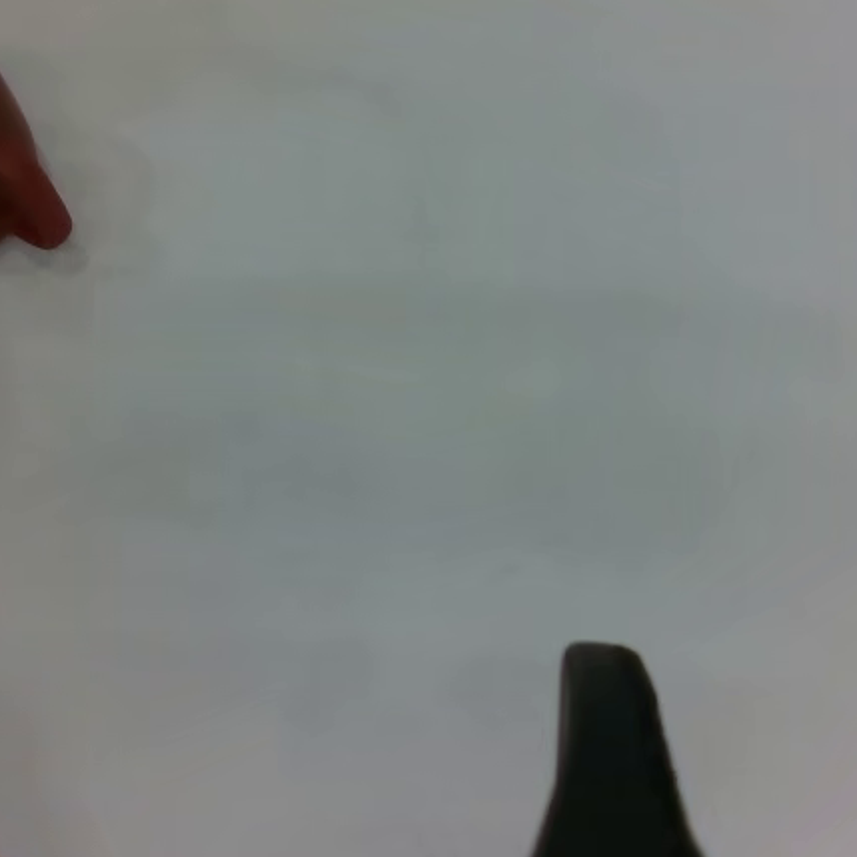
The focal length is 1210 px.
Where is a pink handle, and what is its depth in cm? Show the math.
Pixel: (42, 224)
Edges: (2, 198), (45, 172)
Apparent size = √((45 - 2)² + (198 - 172)²) = 50 px
Actual size ≈ 2.2 cm
Depth = focal length · actual size / apparent size = 1210 · 2.2 / 50 = 53.2 cm
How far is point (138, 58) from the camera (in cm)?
63.8
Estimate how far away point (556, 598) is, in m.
0.497
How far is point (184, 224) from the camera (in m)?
0.587
